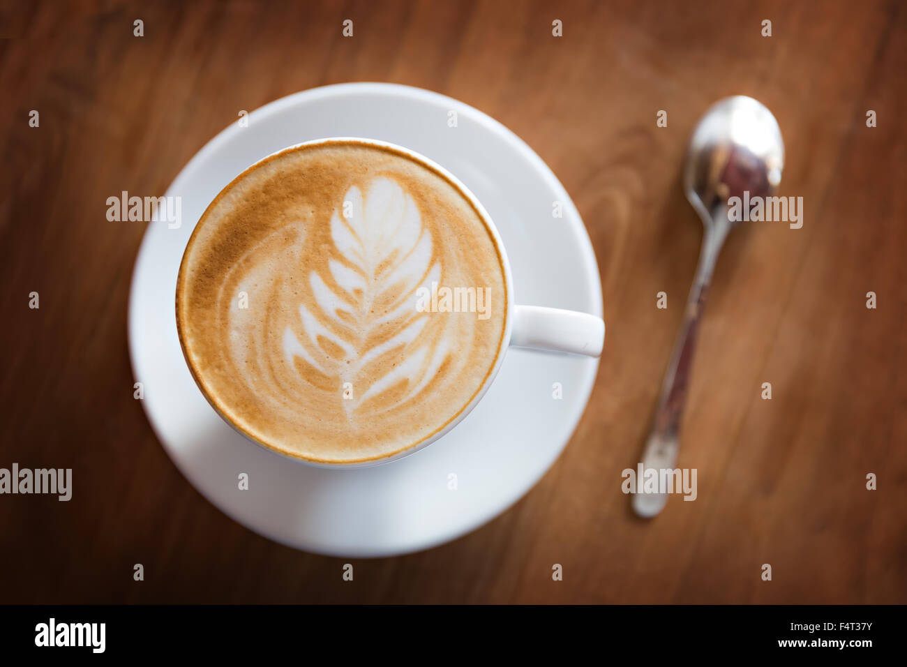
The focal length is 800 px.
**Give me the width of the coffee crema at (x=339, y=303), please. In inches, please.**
3.6

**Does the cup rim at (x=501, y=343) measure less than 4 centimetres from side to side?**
No.

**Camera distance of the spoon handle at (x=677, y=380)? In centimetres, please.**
28.6

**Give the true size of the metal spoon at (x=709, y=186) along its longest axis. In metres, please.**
0.152

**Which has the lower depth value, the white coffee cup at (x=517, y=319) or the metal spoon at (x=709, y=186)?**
white coffee cup

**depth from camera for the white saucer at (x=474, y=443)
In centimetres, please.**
25.6

